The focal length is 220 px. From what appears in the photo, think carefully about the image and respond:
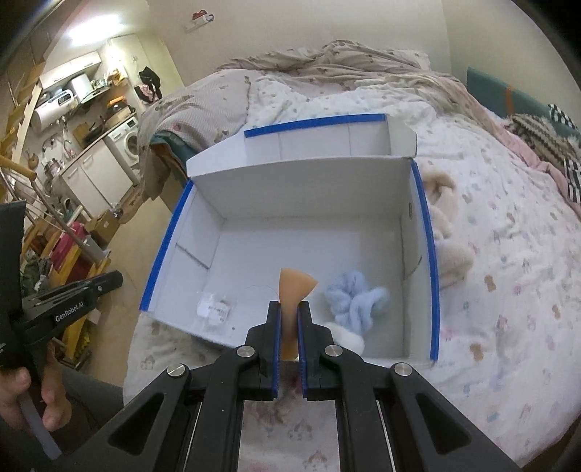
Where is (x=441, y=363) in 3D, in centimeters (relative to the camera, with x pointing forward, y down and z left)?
(21.4, 14.6, -19.9)

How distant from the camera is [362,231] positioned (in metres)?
0.337

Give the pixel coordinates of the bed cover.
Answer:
[508,254]

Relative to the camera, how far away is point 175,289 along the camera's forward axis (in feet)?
0.998

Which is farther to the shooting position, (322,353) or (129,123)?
(129,123)

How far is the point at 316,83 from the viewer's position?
3.426 ft

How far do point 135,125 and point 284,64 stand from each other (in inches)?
92.09

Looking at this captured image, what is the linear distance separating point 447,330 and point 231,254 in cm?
36.9

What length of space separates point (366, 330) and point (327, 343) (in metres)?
0.176

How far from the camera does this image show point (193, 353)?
30.9 cm

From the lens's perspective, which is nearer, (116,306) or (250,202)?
(250,202)

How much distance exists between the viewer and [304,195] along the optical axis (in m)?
0.329

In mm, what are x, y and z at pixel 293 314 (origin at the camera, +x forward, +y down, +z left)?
(116, 33, -3)

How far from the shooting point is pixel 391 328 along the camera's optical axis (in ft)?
0.855

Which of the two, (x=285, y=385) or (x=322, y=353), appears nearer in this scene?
(x=322, y=353)

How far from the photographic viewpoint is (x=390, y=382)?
0.063 m

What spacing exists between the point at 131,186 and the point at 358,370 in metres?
3.116

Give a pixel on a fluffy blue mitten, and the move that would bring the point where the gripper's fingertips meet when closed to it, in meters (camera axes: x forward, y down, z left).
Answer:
[354,300], offset (0.120, 0.019, -0.075)

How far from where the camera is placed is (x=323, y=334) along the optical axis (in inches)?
3.65
